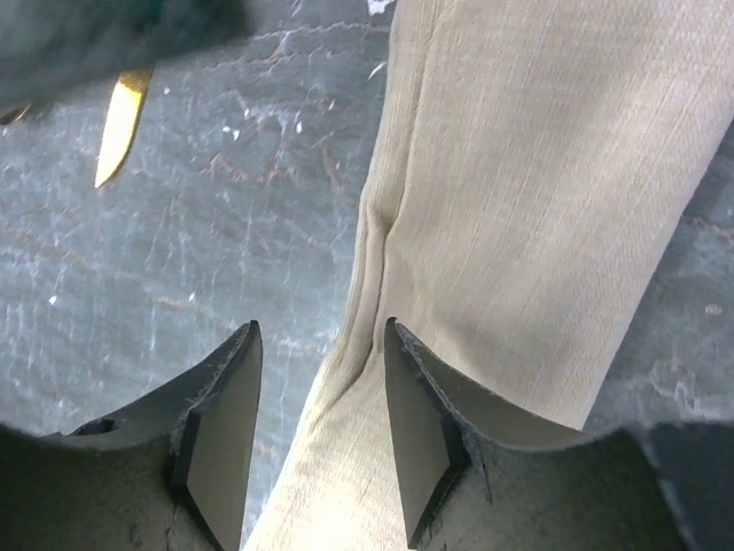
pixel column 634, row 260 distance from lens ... 138 millimeters.
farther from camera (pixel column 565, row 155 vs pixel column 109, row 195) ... Pixel column 109, row 195.
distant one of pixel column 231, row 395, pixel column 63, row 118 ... Pixel column 63, row 118.
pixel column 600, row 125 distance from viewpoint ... 136 millimeters.
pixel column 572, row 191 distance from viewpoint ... 140 millimeters.
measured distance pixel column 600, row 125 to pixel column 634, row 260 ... 37 millimeters.
